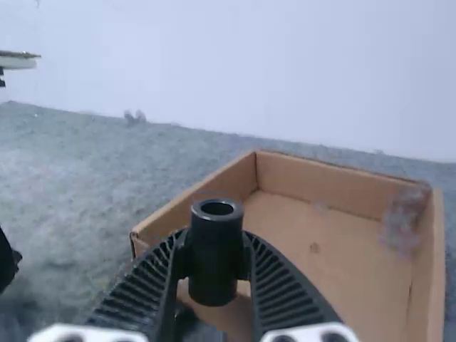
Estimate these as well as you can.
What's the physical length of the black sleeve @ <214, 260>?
0.038 m
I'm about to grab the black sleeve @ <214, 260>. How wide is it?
0.021 m
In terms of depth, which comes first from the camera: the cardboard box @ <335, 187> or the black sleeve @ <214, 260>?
the black sleeve
